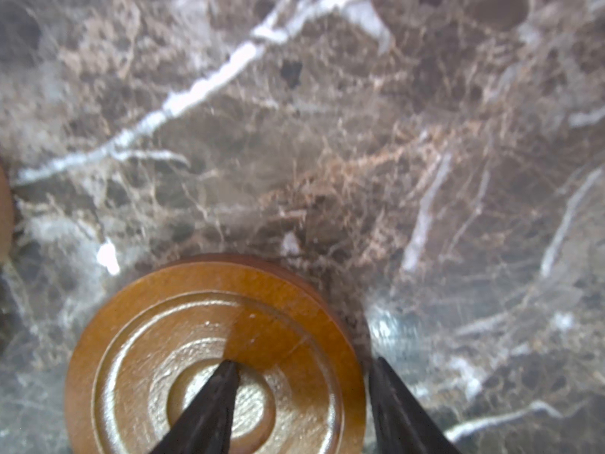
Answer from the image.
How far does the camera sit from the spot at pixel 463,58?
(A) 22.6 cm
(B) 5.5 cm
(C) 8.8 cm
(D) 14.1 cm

C

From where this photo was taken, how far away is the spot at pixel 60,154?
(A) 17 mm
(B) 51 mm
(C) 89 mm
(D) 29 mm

C

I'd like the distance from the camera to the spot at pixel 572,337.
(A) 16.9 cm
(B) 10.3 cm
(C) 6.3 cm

B

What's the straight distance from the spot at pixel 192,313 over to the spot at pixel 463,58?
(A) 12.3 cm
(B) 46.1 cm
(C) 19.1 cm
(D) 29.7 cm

A

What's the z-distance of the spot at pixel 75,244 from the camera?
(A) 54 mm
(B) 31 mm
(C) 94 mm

C

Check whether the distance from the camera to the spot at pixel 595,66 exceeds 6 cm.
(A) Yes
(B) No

A

